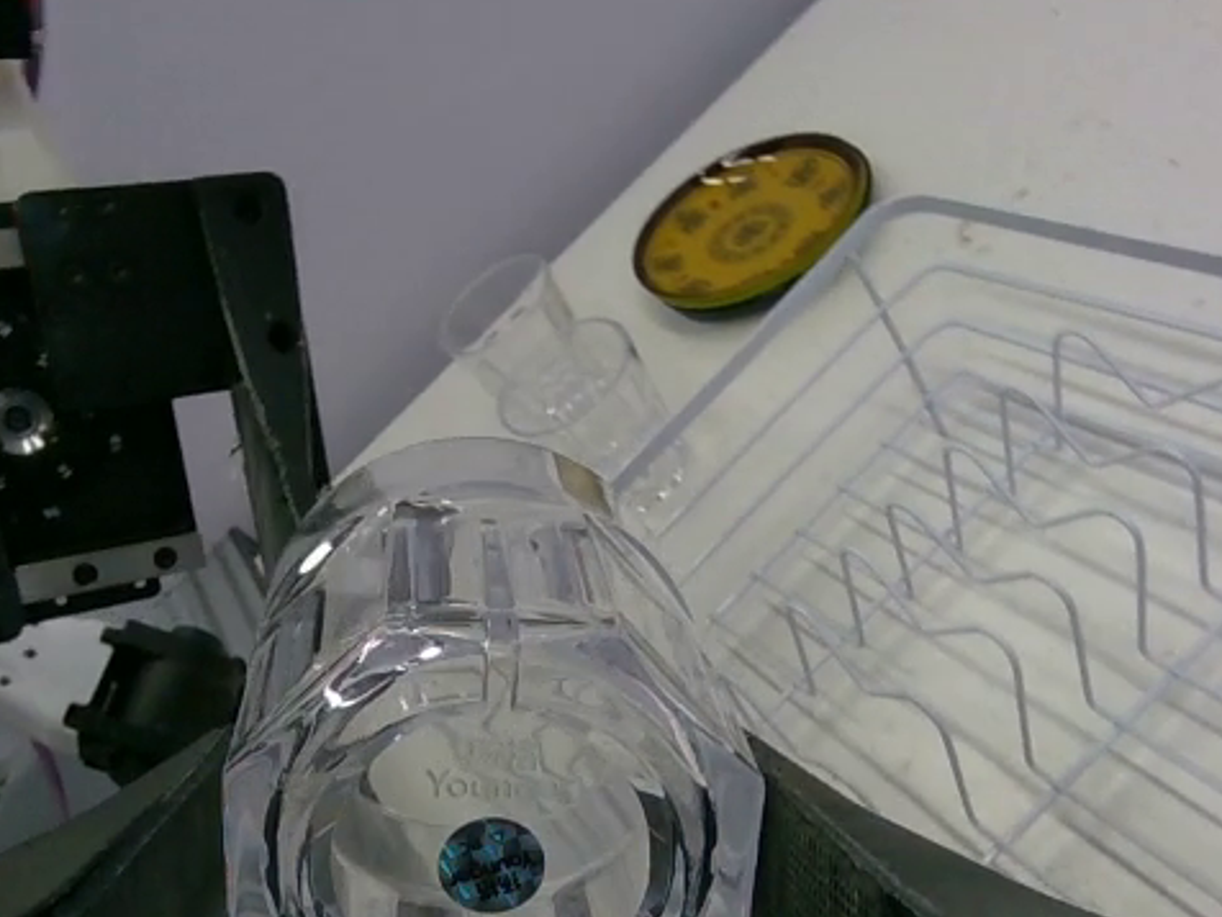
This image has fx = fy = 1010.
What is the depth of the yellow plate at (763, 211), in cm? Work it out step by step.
Physical size ≈ 14.7 cm
Edges: (653, 292), (855, 150)
Apparent size = sqrt((855 - 653)^2 + (292 - 150)^2) = 247 px
Distance from the camera = focal length * physical size / apparent size = 1010 * 14.7 / 247 = 60.1 cm
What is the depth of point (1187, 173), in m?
0.493
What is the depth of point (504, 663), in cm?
11.3
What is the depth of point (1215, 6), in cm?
54.2
